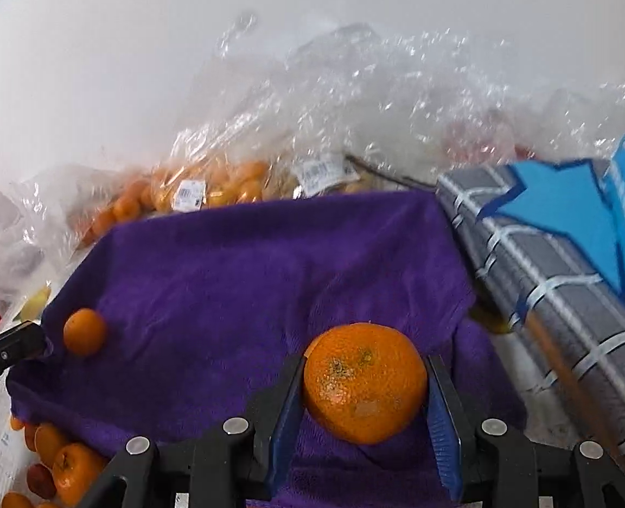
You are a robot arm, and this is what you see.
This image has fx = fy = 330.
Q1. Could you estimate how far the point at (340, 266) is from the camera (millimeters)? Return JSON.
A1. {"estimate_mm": 230}

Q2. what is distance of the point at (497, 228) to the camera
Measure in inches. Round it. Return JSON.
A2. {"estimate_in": 7}

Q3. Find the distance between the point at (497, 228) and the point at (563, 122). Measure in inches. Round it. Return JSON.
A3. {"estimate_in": 10}

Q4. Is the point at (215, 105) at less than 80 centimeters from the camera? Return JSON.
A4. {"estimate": true}

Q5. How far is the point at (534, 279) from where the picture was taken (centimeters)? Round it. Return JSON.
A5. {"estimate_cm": 14}

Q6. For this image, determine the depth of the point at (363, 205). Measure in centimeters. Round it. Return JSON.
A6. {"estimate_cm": 25}

